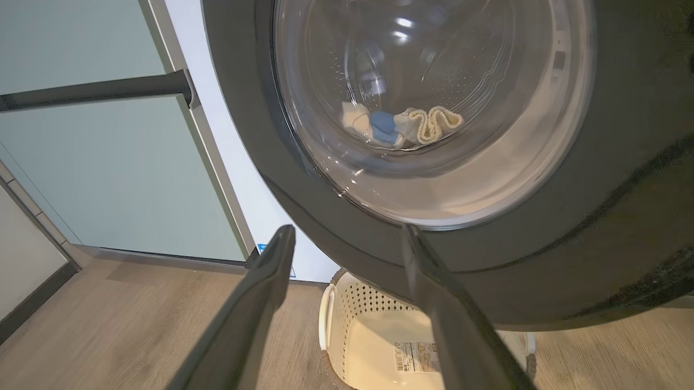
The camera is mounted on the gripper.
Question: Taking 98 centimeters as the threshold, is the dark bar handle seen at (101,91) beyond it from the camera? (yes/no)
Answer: No

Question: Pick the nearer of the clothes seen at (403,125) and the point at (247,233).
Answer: clothes seen at (403,125)

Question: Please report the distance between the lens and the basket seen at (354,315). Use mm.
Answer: 561

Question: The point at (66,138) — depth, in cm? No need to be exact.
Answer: 49

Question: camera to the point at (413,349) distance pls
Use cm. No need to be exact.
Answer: 51

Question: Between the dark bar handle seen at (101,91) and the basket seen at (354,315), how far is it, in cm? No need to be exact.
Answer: 59

